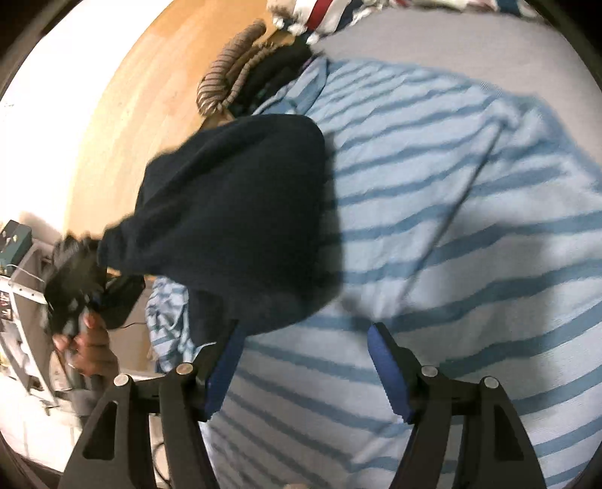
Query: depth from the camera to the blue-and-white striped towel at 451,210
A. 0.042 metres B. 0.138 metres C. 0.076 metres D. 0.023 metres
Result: B
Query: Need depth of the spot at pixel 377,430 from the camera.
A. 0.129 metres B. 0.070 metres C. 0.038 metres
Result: A
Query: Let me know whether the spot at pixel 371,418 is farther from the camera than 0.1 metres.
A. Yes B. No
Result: A
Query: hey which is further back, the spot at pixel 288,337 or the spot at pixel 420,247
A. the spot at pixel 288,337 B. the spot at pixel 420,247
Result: A
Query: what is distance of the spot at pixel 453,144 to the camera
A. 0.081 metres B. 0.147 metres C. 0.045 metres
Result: B
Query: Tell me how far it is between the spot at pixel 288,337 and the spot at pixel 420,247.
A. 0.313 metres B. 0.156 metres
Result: B
